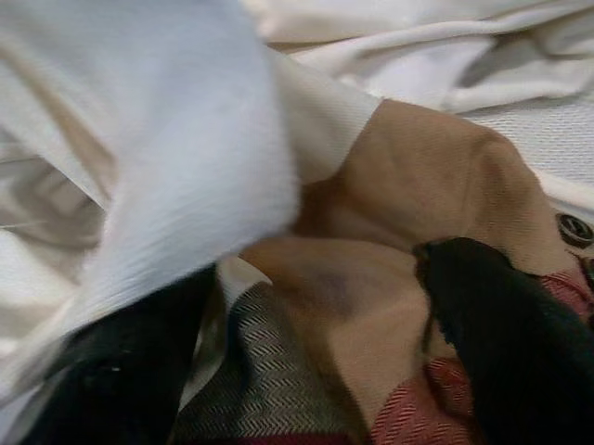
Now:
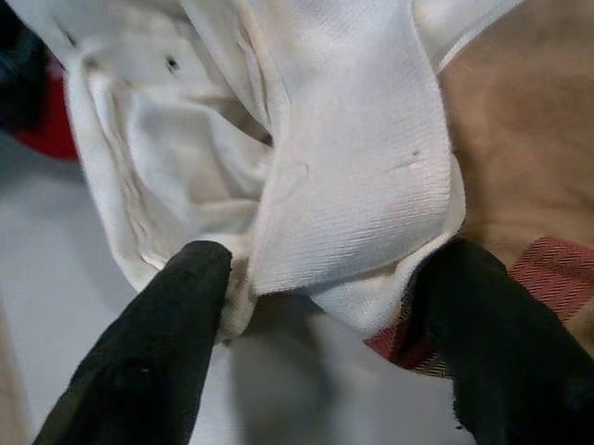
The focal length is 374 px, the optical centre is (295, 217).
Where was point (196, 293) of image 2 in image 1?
on the gripper
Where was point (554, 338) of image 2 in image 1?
on the gripper
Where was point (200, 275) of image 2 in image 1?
on the gripper
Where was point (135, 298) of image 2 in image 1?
on the gripper
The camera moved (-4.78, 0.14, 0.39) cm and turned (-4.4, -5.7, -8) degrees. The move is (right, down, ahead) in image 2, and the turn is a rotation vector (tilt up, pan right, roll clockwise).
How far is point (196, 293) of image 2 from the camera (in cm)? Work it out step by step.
Match in image 1: it moves with the camera, so can't triangulate
Depth ≈ 7.6 cm
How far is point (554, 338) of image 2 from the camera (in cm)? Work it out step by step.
Match in image 1: it moves with the camera, so can't triangulate
Depth ≈ 6.3 cm
